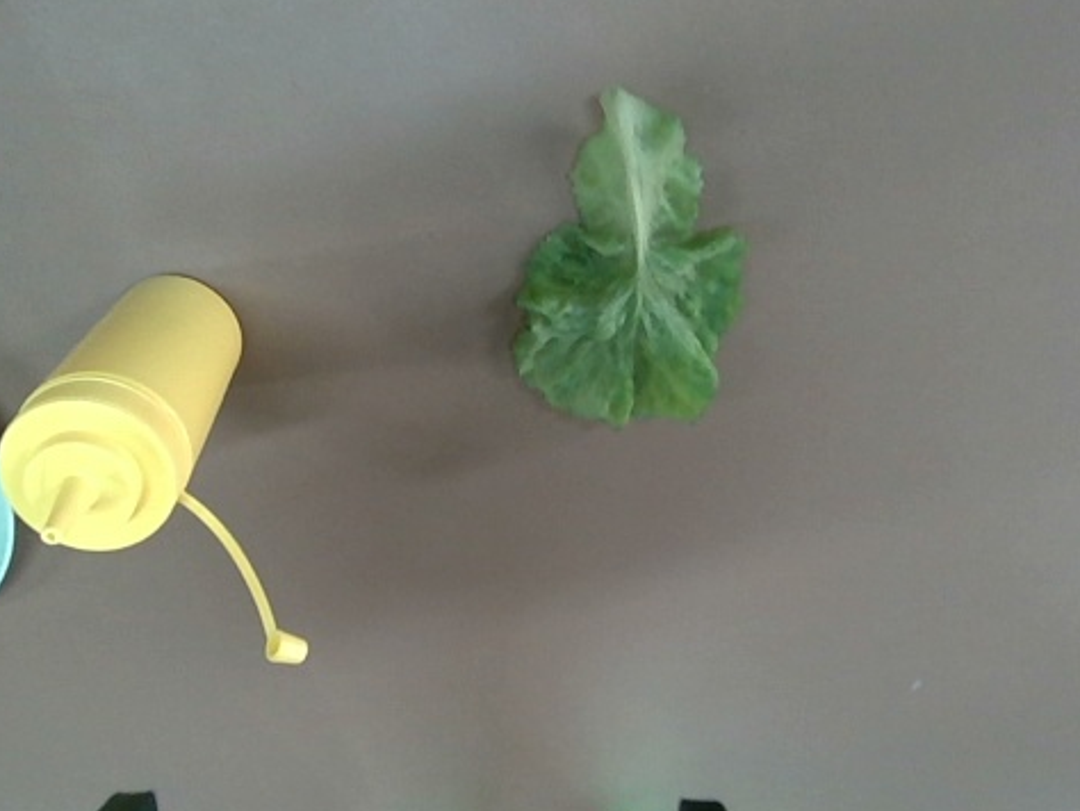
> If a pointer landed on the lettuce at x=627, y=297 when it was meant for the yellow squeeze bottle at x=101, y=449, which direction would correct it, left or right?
left
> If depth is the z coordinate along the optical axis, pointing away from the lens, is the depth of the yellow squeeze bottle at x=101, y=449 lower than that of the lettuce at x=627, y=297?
yes
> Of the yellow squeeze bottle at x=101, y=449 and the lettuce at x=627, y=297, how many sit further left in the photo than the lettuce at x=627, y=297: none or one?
one
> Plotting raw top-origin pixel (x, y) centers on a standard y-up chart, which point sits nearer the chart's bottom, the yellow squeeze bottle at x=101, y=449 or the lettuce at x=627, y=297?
the lettuce
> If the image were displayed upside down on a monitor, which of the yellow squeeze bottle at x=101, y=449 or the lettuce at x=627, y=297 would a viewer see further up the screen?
the yellow squeeze bottle
